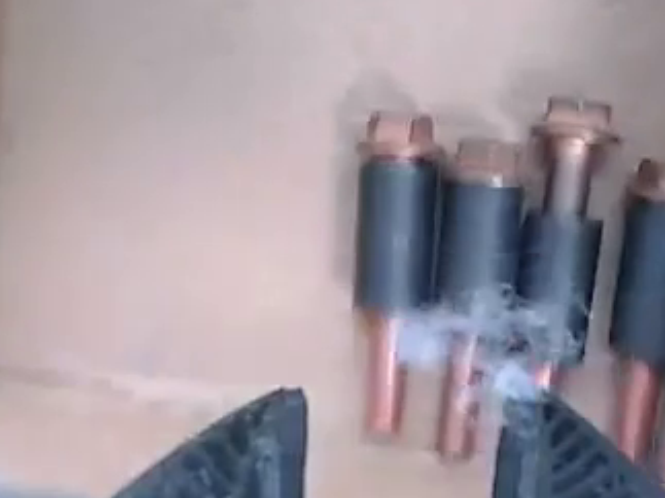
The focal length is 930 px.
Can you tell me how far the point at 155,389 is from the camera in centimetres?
24.4

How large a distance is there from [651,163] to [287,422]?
4.88 inches

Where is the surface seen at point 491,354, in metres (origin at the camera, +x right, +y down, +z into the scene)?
(0.037, 0.025, 0.219)

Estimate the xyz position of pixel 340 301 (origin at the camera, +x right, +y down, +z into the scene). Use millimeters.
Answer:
(2, 13, 235)

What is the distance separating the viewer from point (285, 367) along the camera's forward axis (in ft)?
0.782

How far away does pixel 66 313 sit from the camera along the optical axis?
0.249m

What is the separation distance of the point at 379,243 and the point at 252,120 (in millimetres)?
49

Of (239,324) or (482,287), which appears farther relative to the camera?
(239,324)

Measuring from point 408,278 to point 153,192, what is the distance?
72 millimetres

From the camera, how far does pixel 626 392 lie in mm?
215

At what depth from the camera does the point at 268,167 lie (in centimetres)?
23.7

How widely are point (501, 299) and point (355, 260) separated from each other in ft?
0.130

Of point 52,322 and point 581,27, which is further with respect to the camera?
point 52,322

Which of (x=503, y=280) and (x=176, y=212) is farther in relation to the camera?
(x=176, y=212)

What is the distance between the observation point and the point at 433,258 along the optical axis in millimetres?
221

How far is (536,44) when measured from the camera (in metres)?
0.224

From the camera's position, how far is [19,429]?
21.7 cm

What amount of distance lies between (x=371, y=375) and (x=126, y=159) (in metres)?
0.083

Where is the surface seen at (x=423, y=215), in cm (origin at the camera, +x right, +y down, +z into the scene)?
(2.1, -0.8, 21.5)

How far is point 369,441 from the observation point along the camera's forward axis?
233mm
